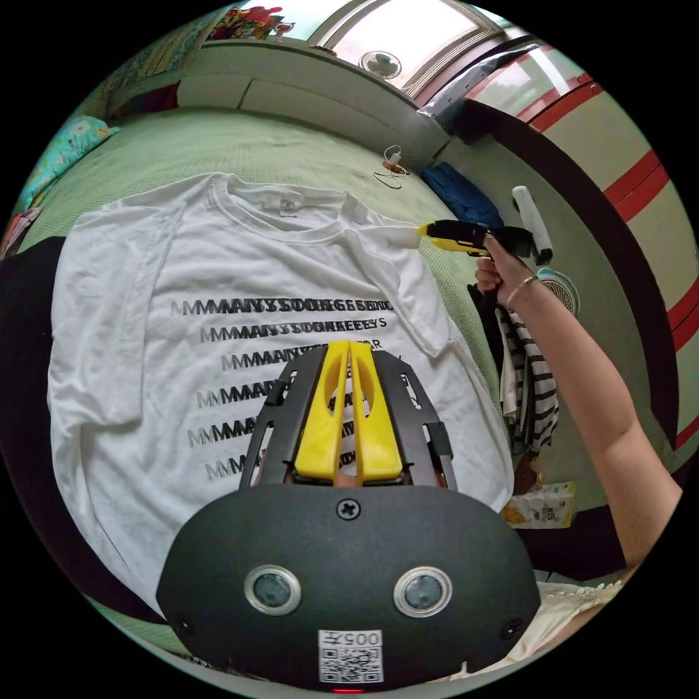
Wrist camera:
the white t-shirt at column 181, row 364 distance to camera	6in
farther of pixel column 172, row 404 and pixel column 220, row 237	pixel column 220, row 237
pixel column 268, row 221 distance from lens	10in
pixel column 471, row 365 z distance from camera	15in
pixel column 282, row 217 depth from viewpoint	11in
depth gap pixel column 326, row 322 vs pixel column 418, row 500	8in
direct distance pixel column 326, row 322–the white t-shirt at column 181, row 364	7in
